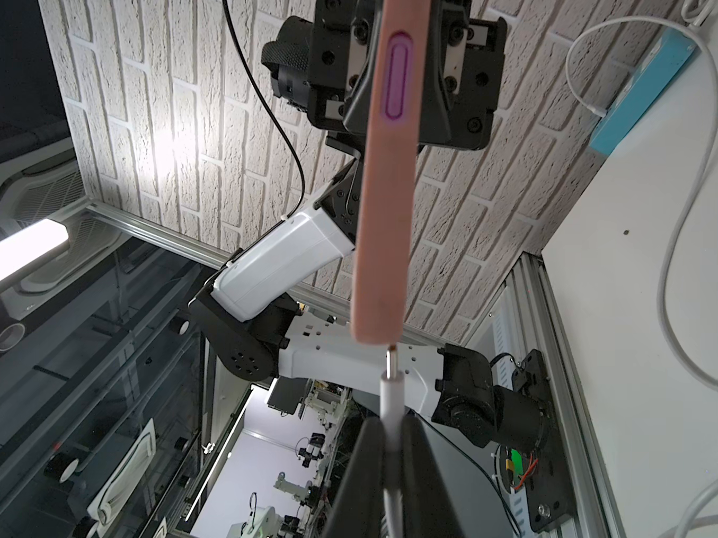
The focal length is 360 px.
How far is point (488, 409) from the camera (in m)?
0.424
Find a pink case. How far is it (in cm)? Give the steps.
Position in the image: (396, 104)
Endpoints: (367, 131), (418, 136)
Size in pixels = sqrt((418 - 367)**2 + (136 - 131)**2) = 51 px
True size ~ 1.1 cm
Depth = focal length * true size / size in pixels = 360 * 1.1 / 51 = 7.8 cm
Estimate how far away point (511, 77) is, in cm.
54.6
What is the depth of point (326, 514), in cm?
228.7
